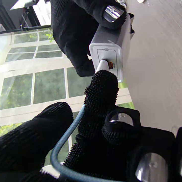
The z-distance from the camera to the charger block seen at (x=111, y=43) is 12.3cm.
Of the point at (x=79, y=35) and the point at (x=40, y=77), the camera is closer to the point at (x=79, y=35).
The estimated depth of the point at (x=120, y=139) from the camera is 6.6cm.
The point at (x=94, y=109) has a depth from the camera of 8.6cm.
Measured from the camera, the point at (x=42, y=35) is 109.1cm away.
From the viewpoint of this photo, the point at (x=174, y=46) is 22.6cm away.
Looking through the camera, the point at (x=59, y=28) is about 17.8cm away.
